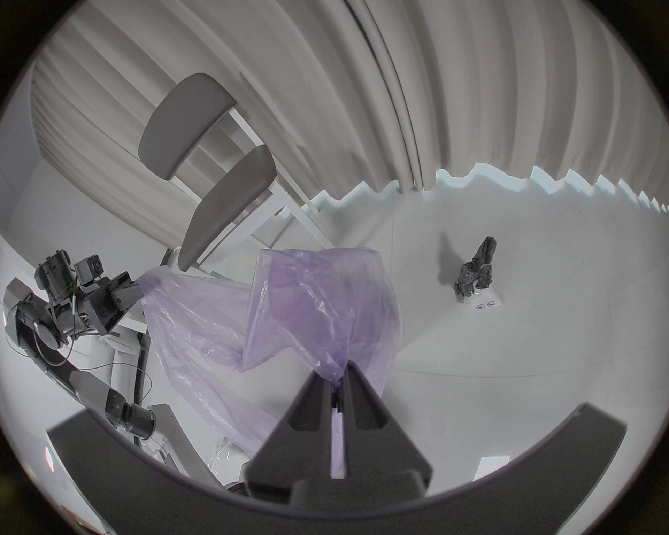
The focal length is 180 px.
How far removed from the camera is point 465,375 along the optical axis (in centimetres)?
36.6

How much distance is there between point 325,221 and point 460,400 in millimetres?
851

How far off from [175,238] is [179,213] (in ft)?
2.71

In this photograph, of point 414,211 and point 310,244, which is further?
point 310,244

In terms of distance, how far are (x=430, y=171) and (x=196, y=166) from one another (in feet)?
3.71

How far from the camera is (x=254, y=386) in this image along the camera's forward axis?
0.63 m

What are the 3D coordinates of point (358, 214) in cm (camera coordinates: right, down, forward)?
(11.0, -23.5, 78.0)

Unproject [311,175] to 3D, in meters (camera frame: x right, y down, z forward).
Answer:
(-0.110, -0.465, 0.852)

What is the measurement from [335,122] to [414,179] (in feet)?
1.20

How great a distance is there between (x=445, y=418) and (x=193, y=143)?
1.15 m

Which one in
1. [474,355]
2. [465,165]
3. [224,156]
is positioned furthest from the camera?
[224,156]

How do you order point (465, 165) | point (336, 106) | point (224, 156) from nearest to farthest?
point (336, 106) < point (465, 165) < point (224, 156)

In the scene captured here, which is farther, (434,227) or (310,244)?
(310,244)

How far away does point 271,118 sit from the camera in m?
0.59

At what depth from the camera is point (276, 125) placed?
616 mm

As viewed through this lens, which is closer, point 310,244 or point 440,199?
point 440,199

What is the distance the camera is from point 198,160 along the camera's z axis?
0.74 metres

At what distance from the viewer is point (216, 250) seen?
0.43 metres

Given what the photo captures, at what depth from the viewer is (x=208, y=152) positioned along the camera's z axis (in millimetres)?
653

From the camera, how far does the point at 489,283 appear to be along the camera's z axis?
32.2cm

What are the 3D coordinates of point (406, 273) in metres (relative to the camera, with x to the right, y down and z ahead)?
(0.240, 0.020, 0.572)

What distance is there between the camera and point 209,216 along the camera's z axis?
0.41 m

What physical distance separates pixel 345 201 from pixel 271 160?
0.51 metres
